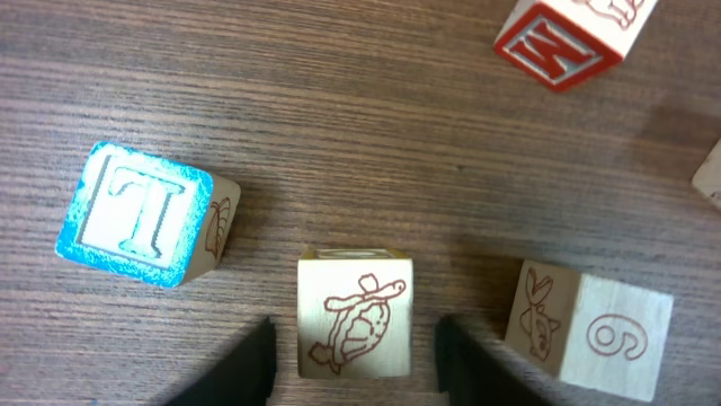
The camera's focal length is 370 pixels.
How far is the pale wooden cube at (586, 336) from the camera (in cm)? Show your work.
True size ≈ 2.8 cm
Edge pixels: (575, 383), (600, 277)
Apparent size = √((600 - 575)² + (383 - 277)²) = 109 px
Distance from the camera = focal length × true size / apparent size = 370 × 2.8 / 109 = 9.5 cm
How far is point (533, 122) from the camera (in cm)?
12.5
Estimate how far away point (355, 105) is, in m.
0.120
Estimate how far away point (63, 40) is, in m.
0.111
